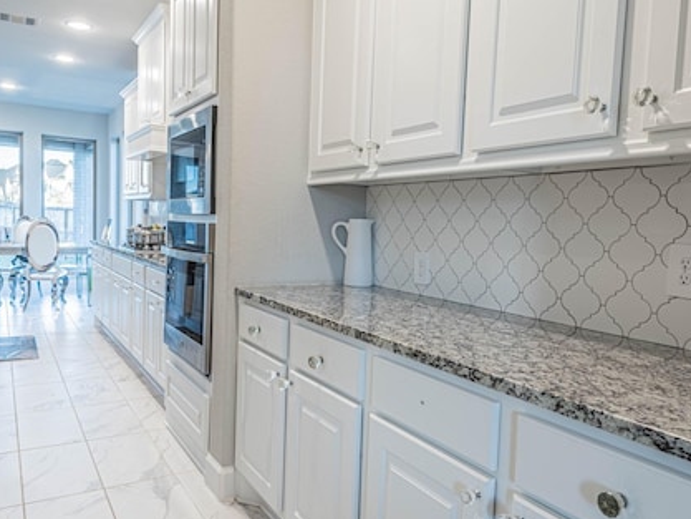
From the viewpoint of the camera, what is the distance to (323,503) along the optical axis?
5.30 ft

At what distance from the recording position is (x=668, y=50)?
1045 millimetres

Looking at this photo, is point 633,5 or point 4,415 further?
point 4,415

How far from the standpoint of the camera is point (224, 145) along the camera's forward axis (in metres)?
2.19

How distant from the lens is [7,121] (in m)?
7.31

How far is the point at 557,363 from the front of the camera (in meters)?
1.12

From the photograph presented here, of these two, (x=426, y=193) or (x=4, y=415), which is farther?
(x=4, y=415)

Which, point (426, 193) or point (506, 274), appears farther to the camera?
point (426, 193)

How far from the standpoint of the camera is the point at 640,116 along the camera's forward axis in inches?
43.7

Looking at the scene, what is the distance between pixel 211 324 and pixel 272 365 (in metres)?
0.51

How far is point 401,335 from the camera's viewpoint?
1.36 m

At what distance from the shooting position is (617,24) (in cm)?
112

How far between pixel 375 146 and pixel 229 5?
88cm

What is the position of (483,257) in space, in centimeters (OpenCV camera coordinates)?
(46, -1, 182)

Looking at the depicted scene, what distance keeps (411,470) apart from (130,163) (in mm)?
4884

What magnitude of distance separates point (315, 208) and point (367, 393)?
107 centimetres

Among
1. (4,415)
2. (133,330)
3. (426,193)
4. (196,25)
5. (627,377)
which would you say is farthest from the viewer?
(133,330)

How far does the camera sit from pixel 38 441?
2770 millimetres

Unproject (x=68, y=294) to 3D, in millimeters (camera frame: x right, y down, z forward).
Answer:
(-3746, 465, 7408)

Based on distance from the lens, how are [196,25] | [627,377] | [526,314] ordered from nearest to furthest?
[627,377]
[526,314]
[196,25]

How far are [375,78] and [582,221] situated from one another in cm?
83

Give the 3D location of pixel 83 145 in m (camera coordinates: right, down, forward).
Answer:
(-3.77, -1.66, 7.83)

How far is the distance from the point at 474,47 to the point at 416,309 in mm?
812
